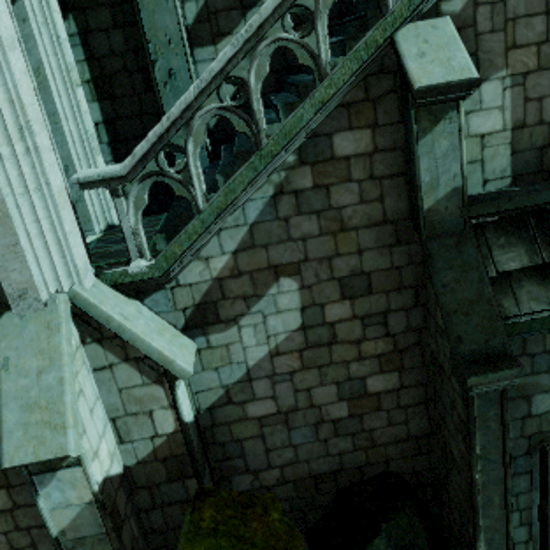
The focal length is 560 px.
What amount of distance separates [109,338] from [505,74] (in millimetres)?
5997

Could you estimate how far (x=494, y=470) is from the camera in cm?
724

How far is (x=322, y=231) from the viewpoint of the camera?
756cm

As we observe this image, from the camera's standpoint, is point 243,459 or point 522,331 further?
point 243,459

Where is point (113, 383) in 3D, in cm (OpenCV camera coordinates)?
(-206, 140, 743)

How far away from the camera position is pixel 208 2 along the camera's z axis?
877cm

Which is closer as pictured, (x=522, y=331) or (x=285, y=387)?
(x=522, y=331)

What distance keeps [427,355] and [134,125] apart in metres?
5.98

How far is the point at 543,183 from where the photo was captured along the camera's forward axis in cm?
737

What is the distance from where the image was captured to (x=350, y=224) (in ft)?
24.8

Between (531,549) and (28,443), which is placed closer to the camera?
(28,443)

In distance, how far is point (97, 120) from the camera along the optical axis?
30.6 feet

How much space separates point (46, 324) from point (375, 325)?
433 cm

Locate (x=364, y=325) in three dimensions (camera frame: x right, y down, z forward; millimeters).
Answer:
(1327, 741, 8115)

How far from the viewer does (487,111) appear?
23.3 ft

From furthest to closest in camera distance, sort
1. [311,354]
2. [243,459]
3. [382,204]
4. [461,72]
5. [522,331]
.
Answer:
[243,459]
[311,354]
[382,204]
[522,331]
[461,72]

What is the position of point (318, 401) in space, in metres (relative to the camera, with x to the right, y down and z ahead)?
(0.69, 1.92, 8.53)

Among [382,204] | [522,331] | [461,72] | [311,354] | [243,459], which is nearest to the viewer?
[461,72]

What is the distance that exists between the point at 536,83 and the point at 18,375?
7.20 metres

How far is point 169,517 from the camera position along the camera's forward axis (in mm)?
8265

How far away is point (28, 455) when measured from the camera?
20.5 feet

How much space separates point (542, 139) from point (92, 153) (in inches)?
257

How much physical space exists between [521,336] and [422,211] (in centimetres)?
208
